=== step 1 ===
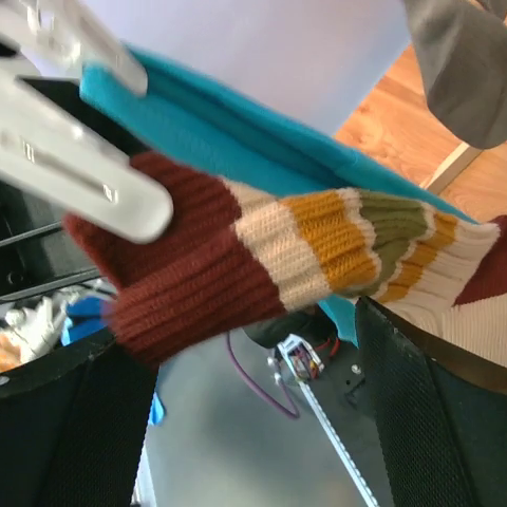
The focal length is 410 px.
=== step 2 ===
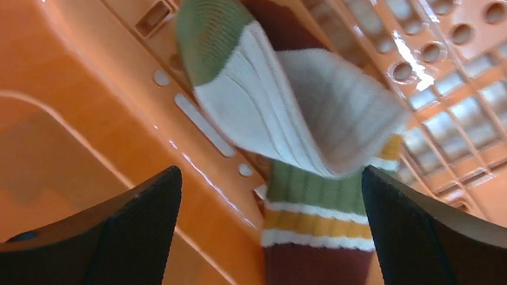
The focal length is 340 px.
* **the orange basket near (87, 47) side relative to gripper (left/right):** left
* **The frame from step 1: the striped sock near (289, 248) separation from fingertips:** 4 cm
